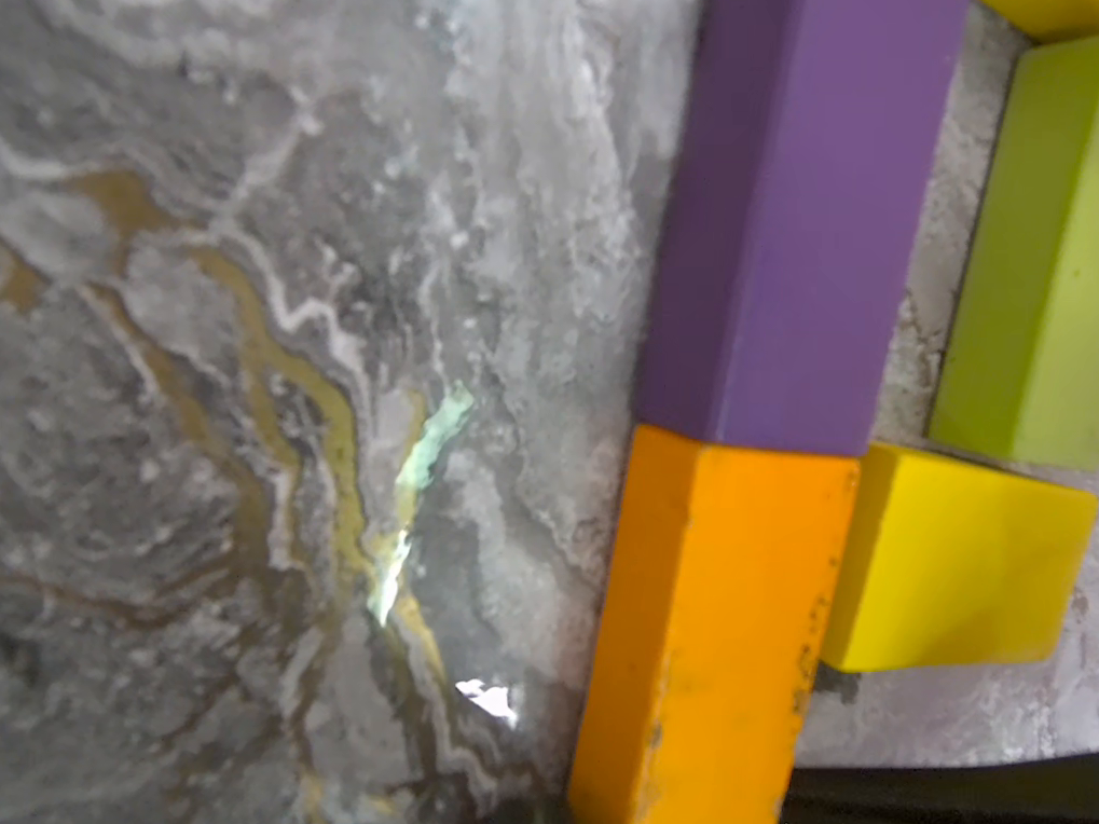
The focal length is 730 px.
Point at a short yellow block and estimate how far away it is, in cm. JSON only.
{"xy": [969, 540], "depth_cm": 11.1}
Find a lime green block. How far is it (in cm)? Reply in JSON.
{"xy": [1091, 149], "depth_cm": 10.6}
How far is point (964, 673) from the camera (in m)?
0.147
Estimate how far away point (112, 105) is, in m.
0.060
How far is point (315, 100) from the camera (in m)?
0.068
